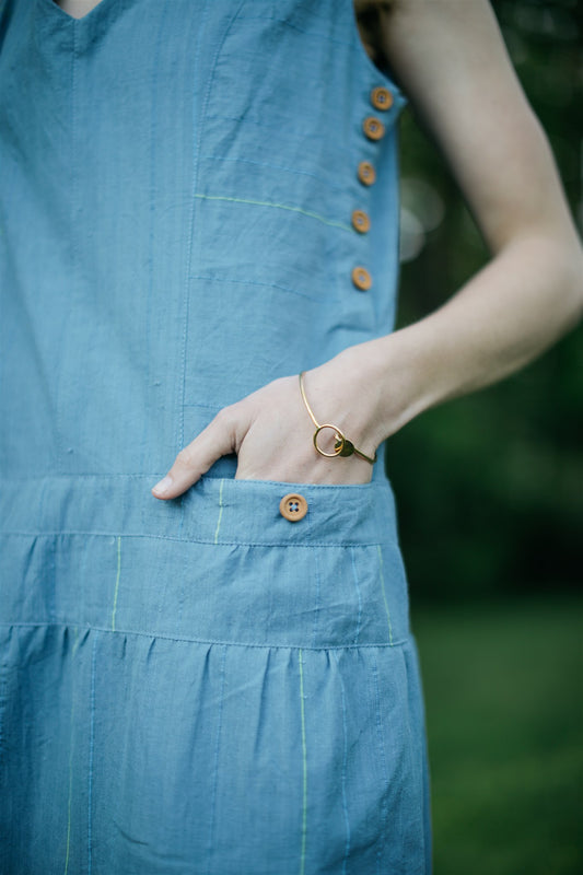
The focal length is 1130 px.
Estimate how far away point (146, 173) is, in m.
0.638
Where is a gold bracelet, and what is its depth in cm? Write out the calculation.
Location: (338, 434)
Opposite edges: (300, 373), (371, 464)
Apparent span = sqrt((371 - 300)^2 + (464 - 373)^2) = 115 px
Physical span ≈ 6.2 cm
Distance from the camera = focal length * physical span / apparent span = 1130 * 6.2 / 115 = 60.9 cm
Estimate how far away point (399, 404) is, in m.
0.638
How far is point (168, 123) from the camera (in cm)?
63.5
